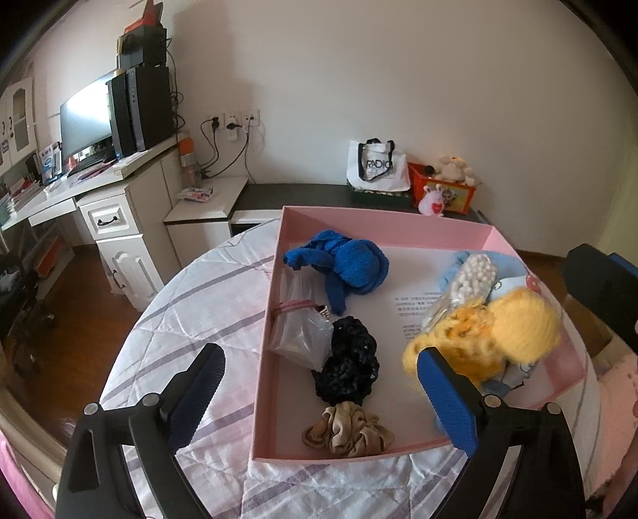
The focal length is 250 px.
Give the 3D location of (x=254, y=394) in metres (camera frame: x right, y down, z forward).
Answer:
(-0.054, 0.089, 0.178)

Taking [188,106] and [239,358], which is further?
[188,106]

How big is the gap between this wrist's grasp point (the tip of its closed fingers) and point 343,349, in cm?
5.8

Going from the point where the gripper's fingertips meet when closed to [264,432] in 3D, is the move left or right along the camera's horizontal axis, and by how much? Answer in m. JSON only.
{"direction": "left", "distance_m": 0.037}

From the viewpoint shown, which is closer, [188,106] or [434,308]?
[434,308]

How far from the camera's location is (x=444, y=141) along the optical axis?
3.619ft

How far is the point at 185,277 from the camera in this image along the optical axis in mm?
269

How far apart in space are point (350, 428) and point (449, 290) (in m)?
0.124

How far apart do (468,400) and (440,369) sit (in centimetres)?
2.1

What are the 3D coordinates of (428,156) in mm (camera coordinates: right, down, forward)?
(576, -684, 1172)

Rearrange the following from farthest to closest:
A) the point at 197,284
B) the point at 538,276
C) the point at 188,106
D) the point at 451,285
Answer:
the point at 538,276 > the point at 188,106 > the point at 197,284 > the point at 451,285

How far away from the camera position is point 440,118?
1.014 metres

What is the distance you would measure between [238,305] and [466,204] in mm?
1322

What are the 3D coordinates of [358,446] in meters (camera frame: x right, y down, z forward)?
(0.021, 0.100, 0.128)

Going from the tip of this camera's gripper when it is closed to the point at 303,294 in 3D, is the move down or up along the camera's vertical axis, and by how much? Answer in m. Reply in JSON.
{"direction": "up", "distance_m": 0.024}

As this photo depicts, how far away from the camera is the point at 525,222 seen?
4.785 ft

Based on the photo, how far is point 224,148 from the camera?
1095 millimetres

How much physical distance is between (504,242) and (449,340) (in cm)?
24.2

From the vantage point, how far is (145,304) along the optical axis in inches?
42.89

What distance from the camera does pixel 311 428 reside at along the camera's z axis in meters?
0.149

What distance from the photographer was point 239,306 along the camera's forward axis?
0.790ft

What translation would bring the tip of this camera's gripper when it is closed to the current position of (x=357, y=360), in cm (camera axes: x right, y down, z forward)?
(2.5, 2.4, 4.8)

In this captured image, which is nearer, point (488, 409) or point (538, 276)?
point (488, 409)

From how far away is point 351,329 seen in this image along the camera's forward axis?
0.194 m

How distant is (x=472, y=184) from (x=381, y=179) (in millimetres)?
497

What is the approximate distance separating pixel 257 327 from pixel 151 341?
0.366ft

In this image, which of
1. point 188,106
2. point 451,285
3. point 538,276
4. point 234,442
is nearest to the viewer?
point 234,442
